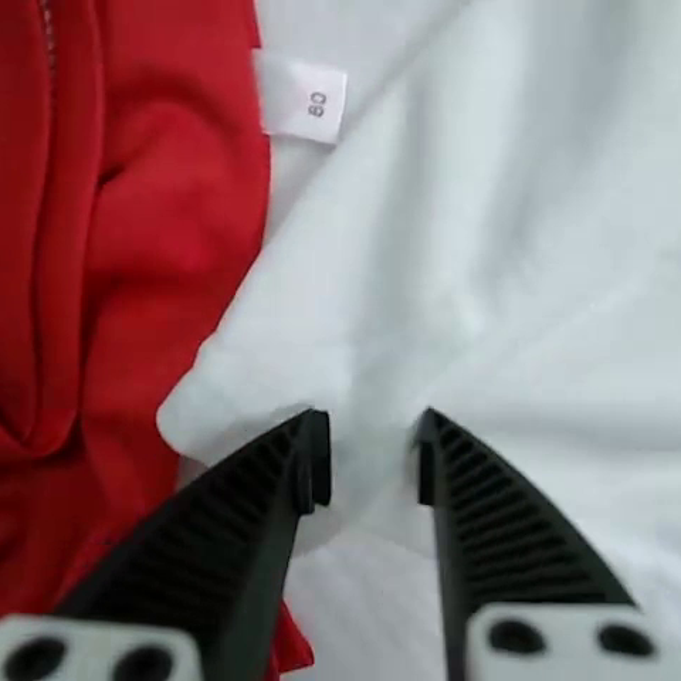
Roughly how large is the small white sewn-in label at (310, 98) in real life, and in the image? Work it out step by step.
Physical size ≈ 1.6 cm
Opposite edges: (259, 91), (344, 104)
Apparent size = √((344 − 259)² + (104 − 91)²) = 86 px
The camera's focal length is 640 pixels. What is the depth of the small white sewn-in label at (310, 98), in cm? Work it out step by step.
Depth = focal length × physical size ÷ apparent size = 640 × 1.6 ÷ 86 = 11.9 cm
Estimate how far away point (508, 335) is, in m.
0.14
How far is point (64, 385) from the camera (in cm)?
13.7
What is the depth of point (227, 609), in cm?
8.2
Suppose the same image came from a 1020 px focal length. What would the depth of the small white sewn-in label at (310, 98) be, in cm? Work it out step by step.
Depth = focal length × physical size ÷ apparent size = 1020 × 1.6 ÷ 86 = 19.0 cm
